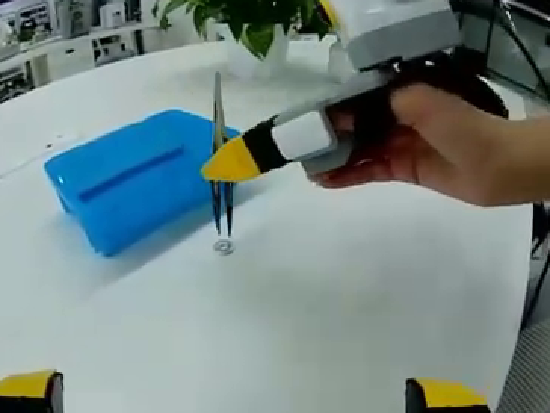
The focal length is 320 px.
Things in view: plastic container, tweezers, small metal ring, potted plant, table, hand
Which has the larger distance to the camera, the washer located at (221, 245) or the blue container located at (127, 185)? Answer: blue container
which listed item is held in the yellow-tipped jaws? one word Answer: Tweezers
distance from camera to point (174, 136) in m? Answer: 0.356
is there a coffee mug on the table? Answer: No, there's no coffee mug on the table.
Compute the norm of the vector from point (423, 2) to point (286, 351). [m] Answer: 0.213
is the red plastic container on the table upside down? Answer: The container is blue, not red.
